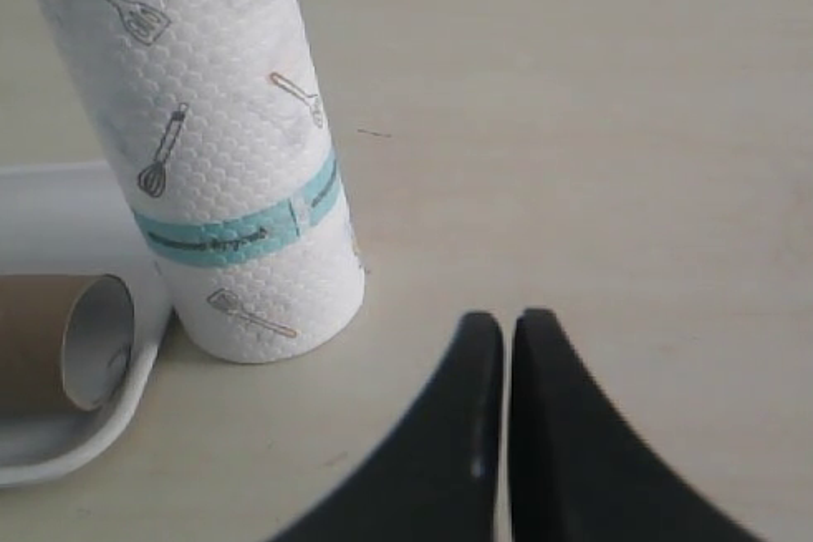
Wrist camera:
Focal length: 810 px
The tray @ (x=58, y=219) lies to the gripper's left.
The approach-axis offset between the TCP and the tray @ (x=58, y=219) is 286 millimetres.
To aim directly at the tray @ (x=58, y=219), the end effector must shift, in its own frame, down.
